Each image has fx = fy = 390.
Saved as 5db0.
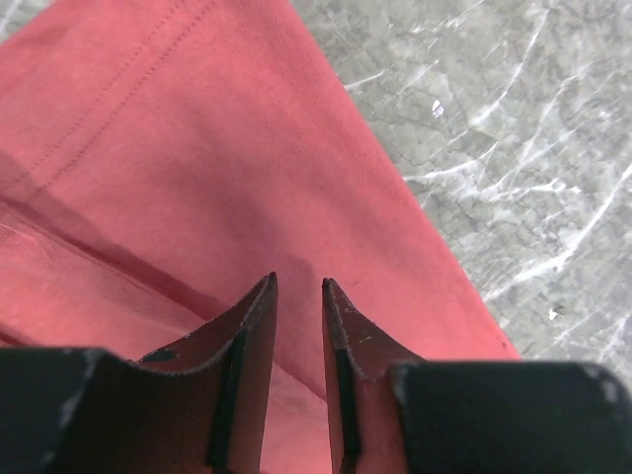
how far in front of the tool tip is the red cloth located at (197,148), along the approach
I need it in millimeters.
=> 37 millimeters
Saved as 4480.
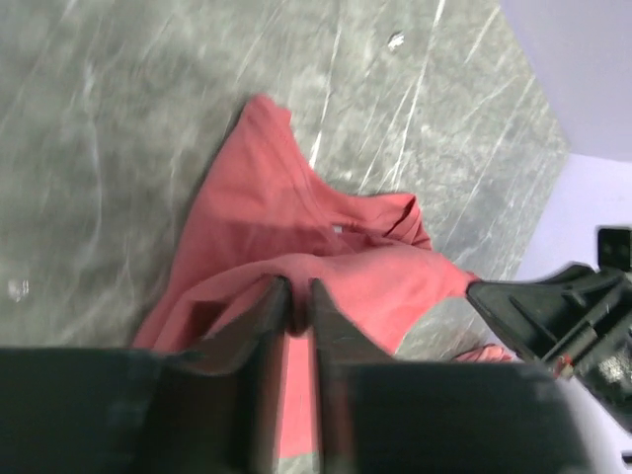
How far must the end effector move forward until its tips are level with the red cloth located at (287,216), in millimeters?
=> 72 millimeters
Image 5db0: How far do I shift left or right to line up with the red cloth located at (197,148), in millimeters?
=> Left: 39 millimeters
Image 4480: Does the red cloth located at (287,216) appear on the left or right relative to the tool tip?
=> Left
